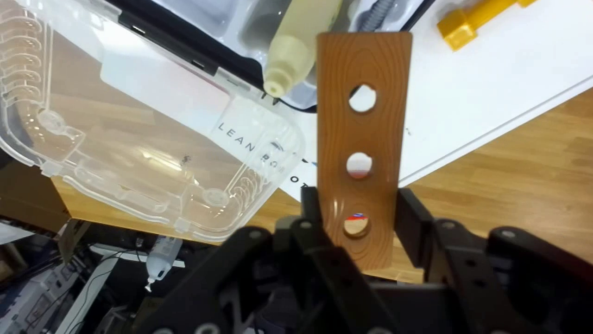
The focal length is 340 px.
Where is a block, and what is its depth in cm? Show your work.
Location: (361, 132)
Edges: (317, 149), (401, 152)
Span in the image = sqrt((401 - 317)^2 + (152 - 149)^2) = 84 px
Actual span ≈ 3.9 cm
Distance from the camera = focal length * actual span / span in the image = 340 * 3.9 / 84 = 15.8 cm
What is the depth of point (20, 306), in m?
2.10
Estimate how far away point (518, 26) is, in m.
0.26
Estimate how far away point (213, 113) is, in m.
0.35
